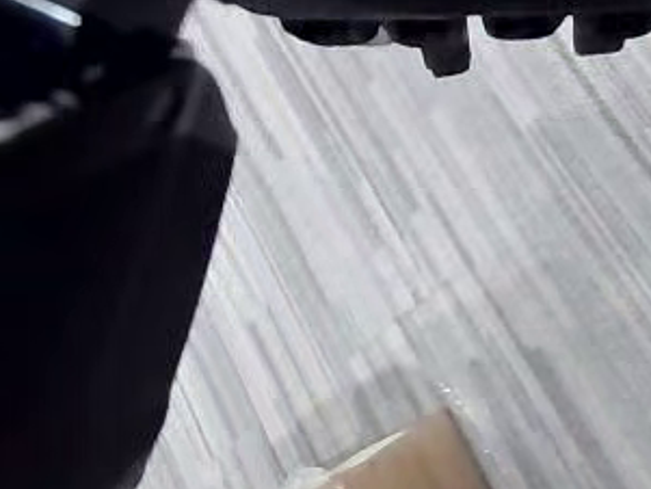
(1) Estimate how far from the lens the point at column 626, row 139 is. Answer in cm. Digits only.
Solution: 67.5
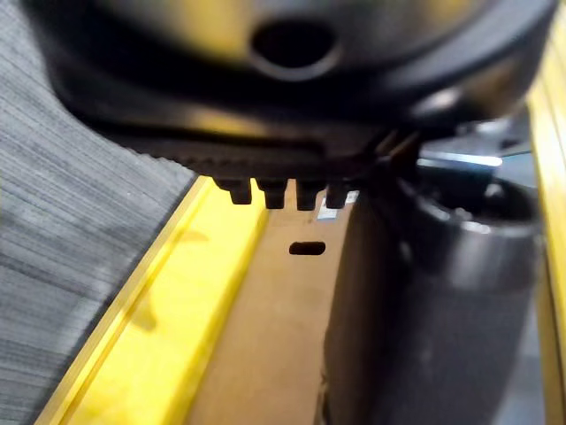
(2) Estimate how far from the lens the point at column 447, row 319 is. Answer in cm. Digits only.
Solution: 4.9
